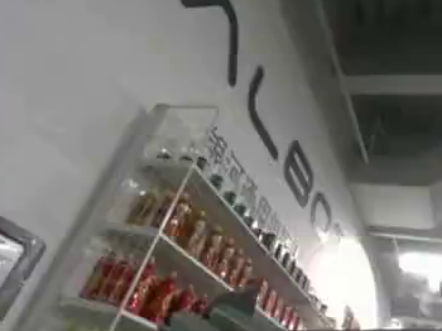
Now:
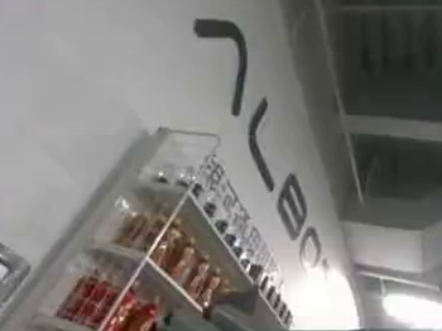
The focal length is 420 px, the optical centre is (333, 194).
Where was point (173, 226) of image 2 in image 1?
[182, 201]
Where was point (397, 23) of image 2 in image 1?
out of view
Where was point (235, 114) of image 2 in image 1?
[232, 84]
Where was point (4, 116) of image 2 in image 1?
[0, 106]
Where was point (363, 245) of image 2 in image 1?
[372, 206]
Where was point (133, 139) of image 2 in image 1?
[132, 118]
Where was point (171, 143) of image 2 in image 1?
[170, 119]
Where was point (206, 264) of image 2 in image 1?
[219, 236]
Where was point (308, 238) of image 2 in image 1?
[318, 203]
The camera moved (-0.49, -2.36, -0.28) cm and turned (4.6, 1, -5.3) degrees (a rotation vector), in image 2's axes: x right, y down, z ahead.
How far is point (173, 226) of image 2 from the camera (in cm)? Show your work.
In image 1: (182, 201)
Lens distortion: small
Without the rotation = (182, 201) rotated by (-4.6, -1, 5.3) degrees = (172, 220)
Disparity in y = 220 - 226 = -6 px, too small to triangulate
Depth ~ 184.6 cm
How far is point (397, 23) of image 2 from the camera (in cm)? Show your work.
In image 1: out of view, so can't triangulate
Depth ~ 405.4 cm
